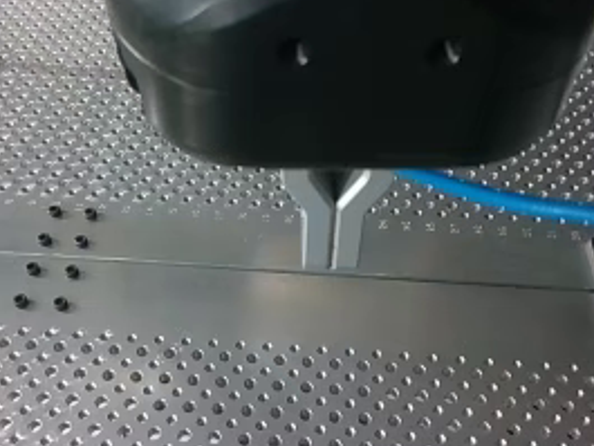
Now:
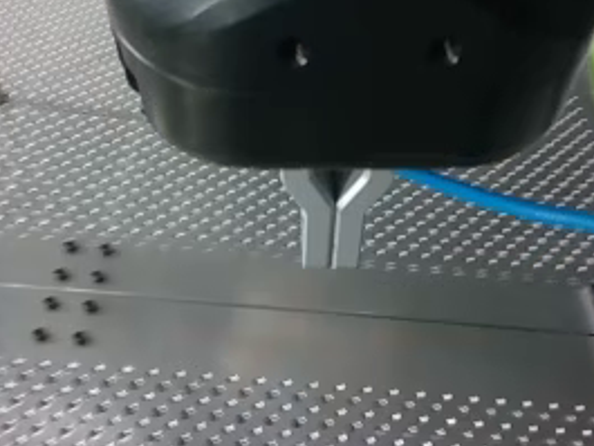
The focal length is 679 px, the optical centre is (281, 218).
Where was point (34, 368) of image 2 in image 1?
[18, 334]
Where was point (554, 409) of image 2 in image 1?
[549, 368]
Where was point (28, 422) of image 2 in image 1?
[7, 388]
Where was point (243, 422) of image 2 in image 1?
[226, 386]
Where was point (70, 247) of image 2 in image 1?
[55, 212]
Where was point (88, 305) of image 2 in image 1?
[72, 270]
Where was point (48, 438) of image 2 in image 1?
[27, 403]
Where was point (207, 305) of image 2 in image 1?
[192, 268]
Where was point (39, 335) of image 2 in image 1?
[22, 300]
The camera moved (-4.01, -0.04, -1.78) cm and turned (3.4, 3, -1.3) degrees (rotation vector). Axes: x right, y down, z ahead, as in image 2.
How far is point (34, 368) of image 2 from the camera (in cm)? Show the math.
In image 1: (18, 334)
Lens distortion: small
Corrected for the turn = (18, 334) rotated by (-3.4, -3, 1.3) degrees = (-30, 372)
Parallax in x = -30 - 34 = -64 px
Pixels from centre = -30 - 281 = -311 px
Depth = (focal length * move right - pixels from centre * move ahead) / parallax = (679 * (-4.01) - (-311) * (-1.78)) / (-64) = (-2722.79 - 553.58) / (-64) = -3276.37 / (-64) = 51.2 cm
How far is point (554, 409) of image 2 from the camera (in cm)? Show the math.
In image 1: (549, 368)
Lens distortion: small
Corrected for the turn = (549, 368) rotated by (-3.4, -3, 1.3) degrees = (509, 413)
Parallax in x = 509 - 554 = -45 px
Pixels from centre = 509 - 281 = 228 px
Depth = (focal length * move right - pixels from centre * move ahead) / parallax = (679 * (-4.01) - 228 * (-1.78)) / (-45) = (-2722.79 - (-405.84)) / (-45) = -2316.95 / (-45) = 51.5 cm
